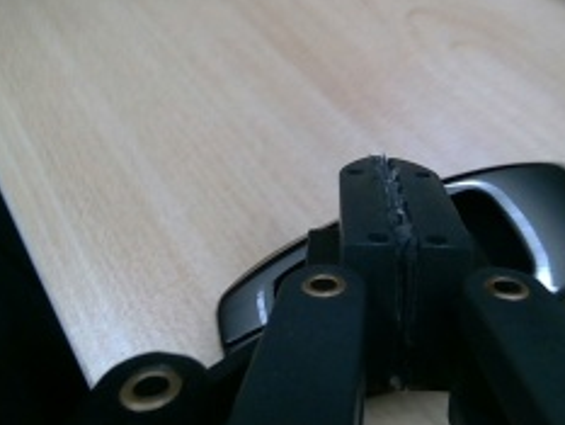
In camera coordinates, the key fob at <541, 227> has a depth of 92 millimetres.
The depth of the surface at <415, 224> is 80 millimetres.
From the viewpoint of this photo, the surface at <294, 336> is 63 millimetres away.
